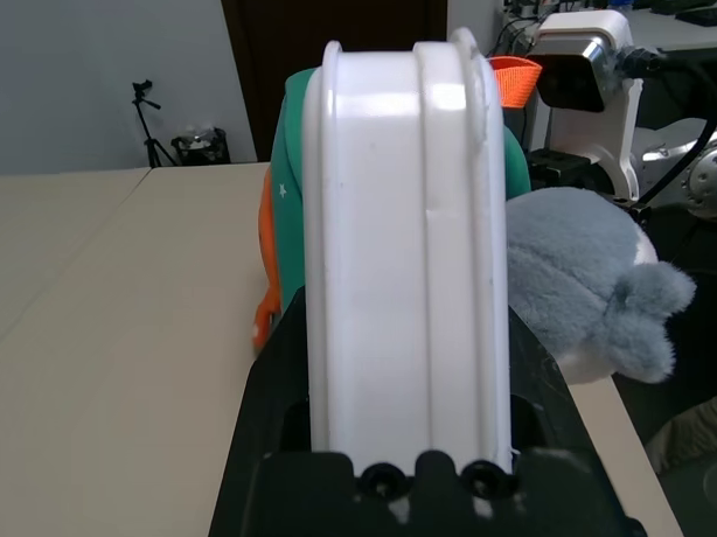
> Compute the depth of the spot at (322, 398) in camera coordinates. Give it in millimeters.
Somewhere near 72mm.
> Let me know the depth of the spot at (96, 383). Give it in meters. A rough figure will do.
Around 0.40m.
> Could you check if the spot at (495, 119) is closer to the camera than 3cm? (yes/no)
no
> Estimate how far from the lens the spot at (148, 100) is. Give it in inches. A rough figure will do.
It's roughly 107in from the lens.
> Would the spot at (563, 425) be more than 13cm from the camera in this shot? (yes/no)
no
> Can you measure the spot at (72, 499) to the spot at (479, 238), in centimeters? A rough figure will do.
Close to 37cm.
